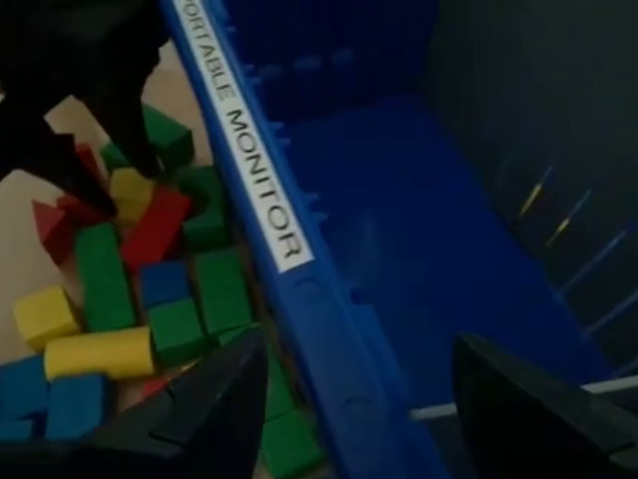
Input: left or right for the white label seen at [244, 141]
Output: left
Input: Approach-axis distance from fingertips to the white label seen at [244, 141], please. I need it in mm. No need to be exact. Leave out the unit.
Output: 57
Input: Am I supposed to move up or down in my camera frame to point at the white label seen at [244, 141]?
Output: up
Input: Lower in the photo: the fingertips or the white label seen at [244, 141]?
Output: the fingertips
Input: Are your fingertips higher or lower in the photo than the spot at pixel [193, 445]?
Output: higher
